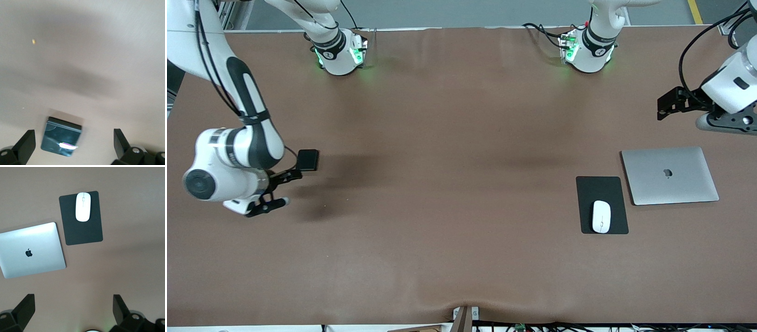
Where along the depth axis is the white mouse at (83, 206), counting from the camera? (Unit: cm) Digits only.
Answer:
53.2
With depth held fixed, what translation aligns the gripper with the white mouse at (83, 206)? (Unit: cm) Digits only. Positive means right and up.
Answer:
[1.4, 20.7]
